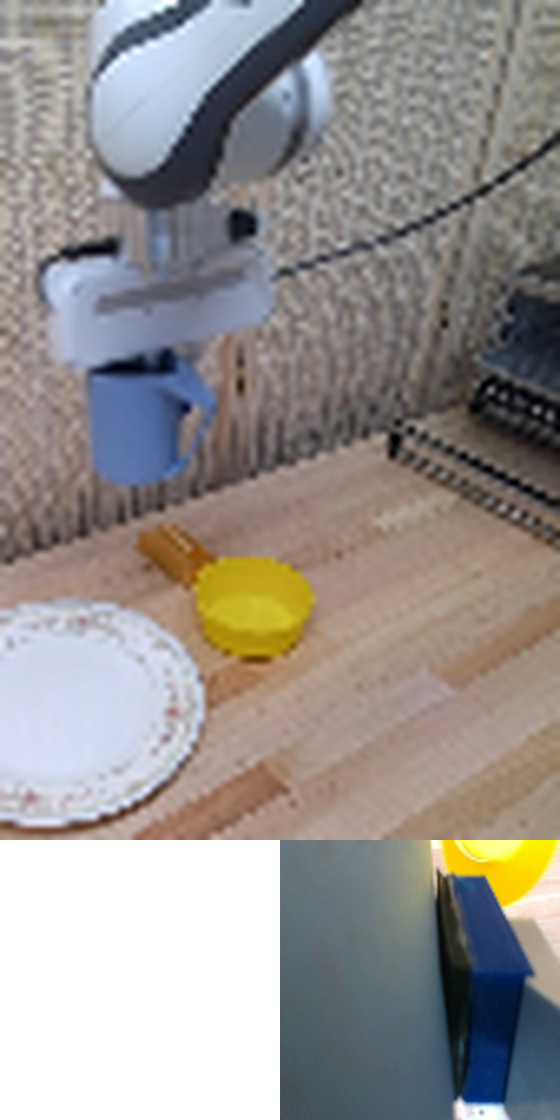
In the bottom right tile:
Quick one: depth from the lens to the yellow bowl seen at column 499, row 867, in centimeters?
30.8
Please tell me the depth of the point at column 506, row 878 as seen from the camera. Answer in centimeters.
30.6
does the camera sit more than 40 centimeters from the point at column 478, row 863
no
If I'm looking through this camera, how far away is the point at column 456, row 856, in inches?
11.5
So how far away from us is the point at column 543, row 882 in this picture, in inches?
12.5
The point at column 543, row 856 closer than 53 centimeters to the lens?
yes
